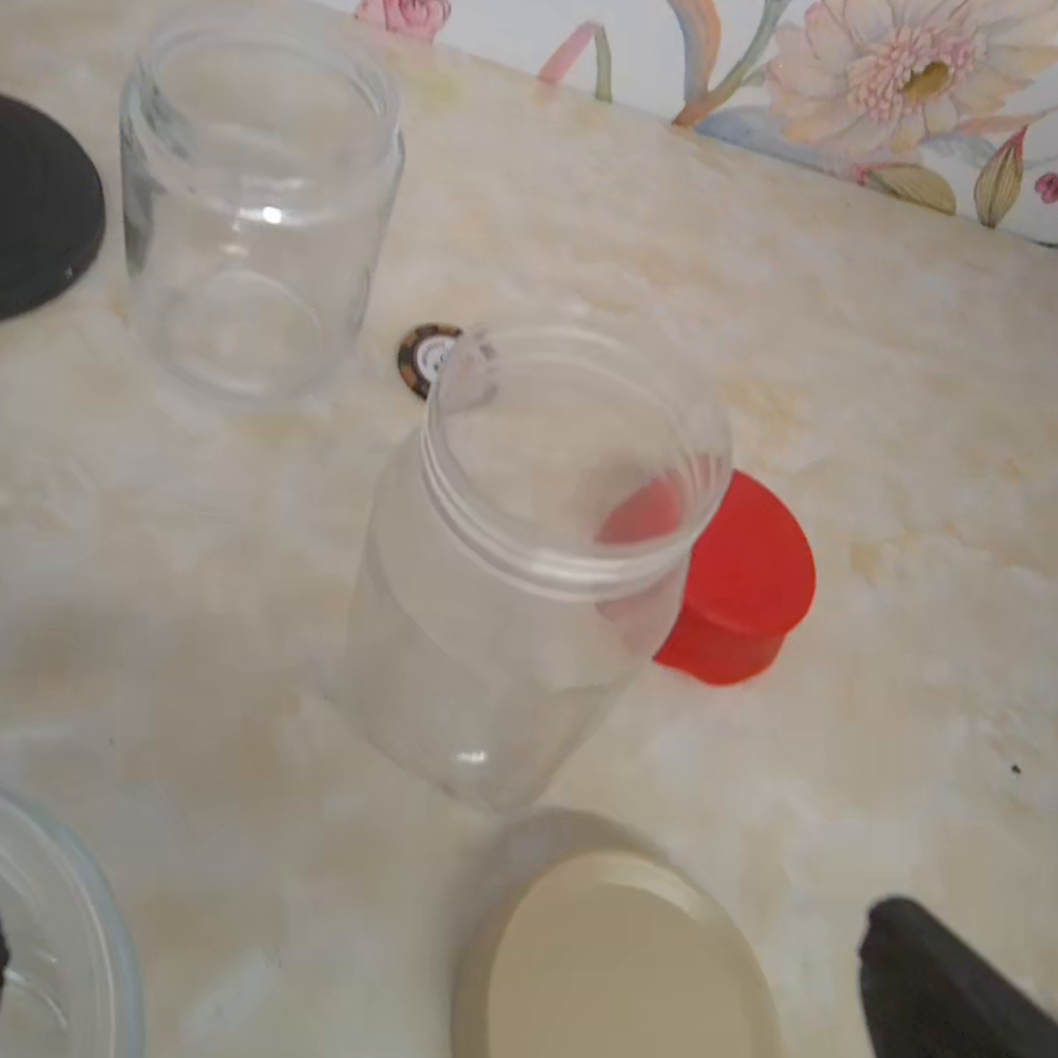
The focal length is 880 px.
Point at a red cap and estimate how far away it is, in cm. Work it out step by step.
Pixel: (738, 579)
Edges: (708, 685), (783, 503)
Apparent span = sqrt((783 - 708)**2 + (685 - 503)**2) = 197 px
Physical span ~ 6.7 cm
Distance from the camera = focal length * physical span / apparent span = 880 * 6.7 / 197 = 29.9 cm
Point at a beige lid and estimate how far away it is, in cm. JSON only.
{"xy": [620, 1035], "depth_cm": 21.2}
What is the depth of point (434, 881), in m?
0.24
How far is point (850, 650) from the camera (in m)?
0.32
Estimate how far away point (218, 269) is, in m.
0.26
